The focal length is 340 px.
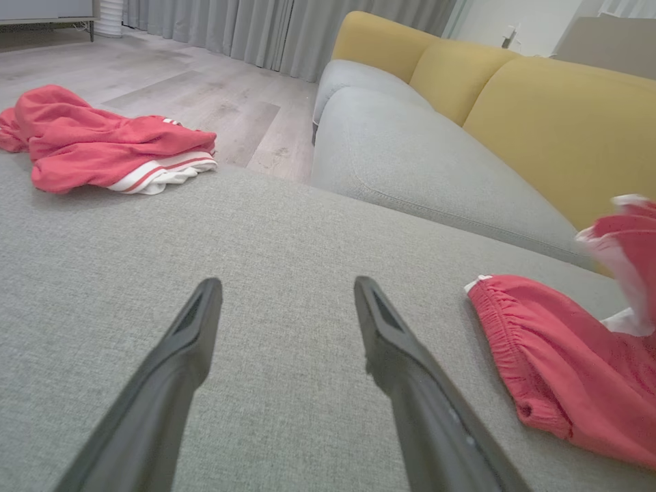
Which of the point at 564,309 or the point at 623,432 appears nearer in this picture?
the point at 623,432

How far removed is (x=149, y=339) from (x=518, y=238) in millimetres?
670

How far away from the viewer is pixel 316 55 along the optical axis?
3.340 metres

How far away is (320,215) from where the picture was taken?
372mm

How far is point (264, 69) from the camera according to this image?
332.2 centimetres

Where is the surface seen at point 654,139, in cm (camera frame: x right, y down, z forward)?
(67.4, -22.0, 74.4)

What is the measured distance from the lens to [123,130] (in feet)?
1.029

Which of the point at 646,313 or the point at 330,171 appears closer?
the point at 646,313

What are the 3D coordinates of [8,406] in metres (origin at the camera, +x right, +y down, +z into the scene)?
(-0.155, 0.078, 0.136)

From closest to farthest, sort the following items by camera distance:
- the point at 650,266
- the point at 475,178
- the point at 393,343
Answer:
the point at 393,343 < the point at 650,266 < the point at 475,178

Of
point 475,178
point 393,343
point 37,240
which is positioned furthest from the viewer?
point 475,178

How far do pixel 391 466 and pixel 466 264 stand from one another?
25.0 cm

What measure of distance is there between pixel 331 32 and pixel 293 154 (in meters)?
2.292

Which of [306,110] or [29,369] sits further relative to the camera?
[306,110]

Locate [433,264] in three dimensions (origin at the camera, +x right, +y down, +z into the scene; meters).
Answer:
(0.106, 0.020, 0.353)

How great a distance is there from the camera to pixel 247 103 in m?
2.088

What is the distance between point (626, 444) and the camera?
0.699ft

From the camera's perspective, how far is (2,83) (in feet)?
4.133

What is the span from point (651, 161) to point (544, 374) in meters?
0.775

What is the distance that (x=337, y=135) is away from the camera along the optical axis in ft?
3.043

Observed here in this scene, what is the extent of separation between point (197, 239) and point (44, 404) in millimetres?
155

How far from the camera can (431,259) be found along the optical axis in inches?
14.29

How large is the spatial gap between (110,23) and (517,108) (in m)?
3.000
